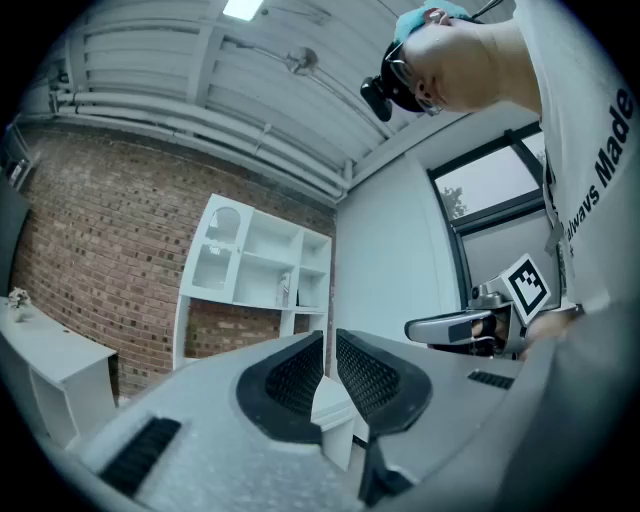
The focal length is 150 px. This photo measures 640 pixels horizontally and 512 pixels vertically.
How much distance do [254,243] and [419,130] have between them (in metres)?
1.766

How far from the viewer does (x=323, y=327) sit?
109.8 centimetres

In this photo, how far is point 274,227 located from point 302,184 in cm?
65.2

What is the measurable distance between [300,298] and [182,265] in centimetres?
96.2

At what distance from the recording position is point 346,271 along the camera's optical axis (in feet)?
5.110

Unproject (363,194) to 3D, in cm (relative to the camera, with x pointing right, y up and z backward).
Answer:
(44.4, 69.9, -162.1)

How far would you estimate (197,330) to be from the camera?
81.6 centimetres

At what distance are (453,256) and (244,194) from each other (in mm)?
1785

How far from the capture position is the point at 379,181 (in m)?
1.471

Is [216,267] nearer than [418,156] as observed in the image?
Yes

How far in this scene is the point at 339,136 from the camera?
1.341 m

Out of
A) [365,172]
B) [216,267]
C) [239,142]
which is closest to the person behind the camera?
[216,267]

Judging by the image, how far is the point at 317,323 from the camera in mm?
1162

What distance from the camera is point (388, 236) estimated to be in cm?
125.0

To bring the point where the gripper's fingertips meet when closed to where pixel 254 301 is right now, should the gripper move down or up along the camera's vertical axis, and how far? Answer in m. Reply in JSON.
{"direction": "down", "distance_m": 0.291}

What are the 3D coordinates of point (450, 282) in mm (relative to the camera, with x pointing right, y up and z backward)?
(773, -162, -767)

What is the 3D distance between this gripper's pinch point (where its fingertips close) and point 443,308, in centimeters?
100.8

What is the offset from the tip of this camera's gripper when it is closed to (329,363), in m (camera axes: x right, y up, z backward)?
(0.044, -1.017, -1.217)

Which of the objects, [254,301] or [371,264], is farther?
[371,264]

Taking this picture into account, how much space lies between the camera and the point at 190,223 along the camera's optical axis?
0.939 m

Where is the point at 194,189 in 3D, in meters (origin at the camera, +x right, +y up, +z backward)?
(-1.090, 0.561, -0.987)

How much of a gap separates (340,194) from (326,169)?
1.174ft

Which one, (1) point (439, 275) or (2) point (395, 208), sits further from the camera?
(2) point (395, 208)

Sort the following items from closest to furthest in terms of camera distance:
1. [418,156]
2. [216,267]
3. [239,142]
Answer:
[216,267] < [239,142] < [418,156]

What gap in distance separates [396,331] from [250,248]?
4.203 feet

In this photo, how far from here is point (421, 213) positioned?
1.044 meters

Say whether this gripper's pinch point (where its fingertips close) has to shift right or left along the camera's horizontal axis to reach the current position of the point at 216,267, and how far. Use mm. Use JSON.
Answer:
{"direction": "left", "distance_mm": 623}
